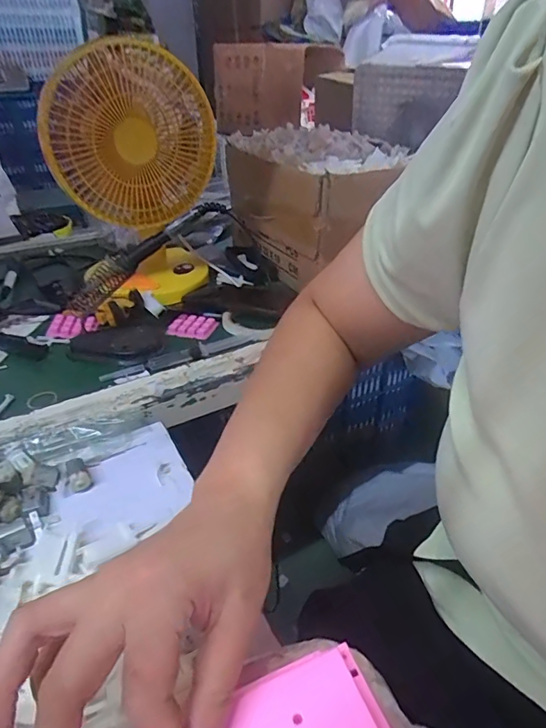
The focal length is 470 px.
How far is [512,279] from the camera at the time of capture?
232mm

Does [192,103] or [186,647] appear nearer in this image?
[186,647]

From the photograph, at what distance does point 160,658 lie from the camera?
191 mm

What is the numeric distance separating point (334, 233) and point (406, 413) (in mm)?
825

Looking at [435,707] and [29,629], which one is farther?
[435,707]

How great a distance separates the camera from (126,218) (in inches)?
25.41

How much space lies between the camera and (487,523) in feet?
0.809

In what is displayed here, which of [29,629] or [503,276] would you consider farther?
[503,276]

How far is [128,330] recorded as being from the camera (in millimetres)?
612

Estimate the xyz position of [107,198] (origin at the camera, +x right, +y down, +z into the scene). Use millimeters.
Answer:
(-218, -218, 614)

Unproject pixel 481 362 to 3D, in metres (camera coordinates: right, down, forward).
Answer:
(0.112, -0.001, 0.251)

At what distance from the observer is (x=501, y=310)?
240 mm

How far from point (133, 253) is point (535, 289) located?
1.398 feet

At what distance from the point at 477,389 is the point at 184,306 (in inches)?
19.83

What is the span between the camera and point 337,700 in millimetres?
228

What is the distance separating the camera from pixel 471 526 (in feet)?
0.847

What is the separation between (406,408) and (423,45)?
0.910m

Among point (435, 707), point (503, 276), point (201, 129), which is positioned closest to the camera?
point (503, 276)

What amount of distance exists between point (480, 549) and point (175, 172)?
0.607 meters

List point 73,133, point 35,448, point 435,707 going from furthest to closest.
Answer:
1. point 73,133
2. point 35,448
3. point 435,707

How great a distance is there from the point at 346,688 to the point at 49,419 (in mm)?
364

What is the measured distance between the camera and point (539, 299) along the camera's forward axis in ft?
0.728

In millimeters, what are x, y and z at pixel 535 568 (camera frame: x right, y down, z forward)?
(129, 100, 229)
